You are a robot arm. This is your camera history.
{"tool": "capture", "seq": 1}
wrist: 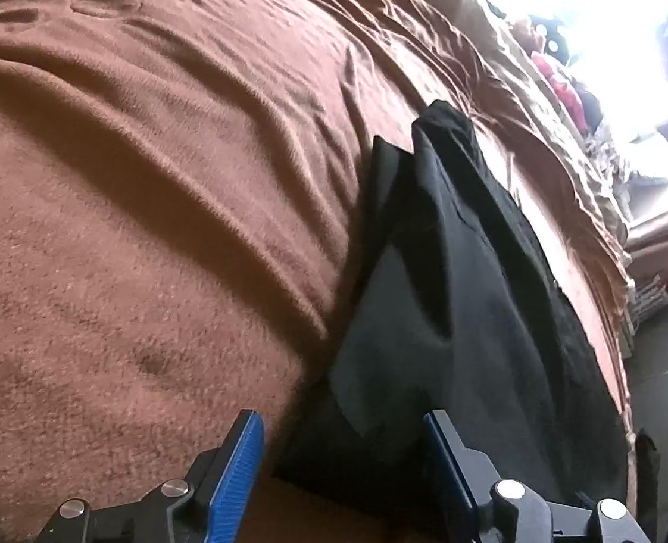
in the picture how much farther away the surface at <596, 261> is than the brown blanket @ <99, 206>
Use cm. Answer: 71.5 centimetres.
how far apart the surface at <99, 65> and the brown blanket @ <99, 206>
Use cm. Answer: 9.5 centimetres.
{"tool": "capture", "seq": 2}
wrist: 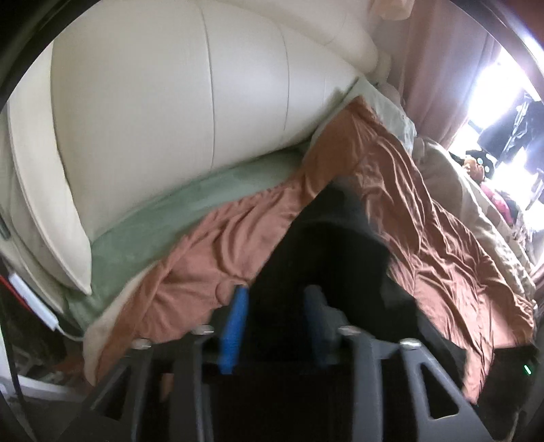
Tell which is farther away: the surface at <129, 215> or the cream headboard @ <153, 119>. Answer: The surface at <129, 215>.
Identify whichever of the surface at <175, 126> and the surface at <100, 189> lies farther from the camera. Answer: The surface at <175, 126>.
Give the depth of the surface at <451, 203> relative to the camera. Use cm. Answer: 71.5 centimetres.
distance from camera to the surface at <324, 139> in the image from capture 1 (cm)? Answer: 24.0 centimetres.
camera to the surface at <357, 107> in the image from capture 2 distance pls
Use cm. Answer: 60.6 centimetres.
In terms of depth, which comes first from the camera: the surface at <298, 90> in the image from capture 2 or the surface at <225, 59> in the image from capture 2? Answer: The surface at <225, 59> in the image from capture 2.
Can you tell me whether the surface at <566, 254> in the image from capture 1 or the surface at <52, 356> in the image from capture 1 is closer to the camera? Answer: The surface at <52, 356> in the image from capture 1.
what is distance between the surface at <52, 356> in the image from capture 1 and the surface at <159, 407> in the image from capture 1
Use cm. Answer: 3.9 centimetres.
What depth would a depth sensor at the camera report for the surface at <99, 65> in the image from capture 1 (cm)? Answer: 14.2 centimetres.
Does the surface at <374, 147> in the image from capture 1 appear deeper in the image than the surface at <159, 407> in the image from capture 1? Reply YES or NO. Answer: YES.
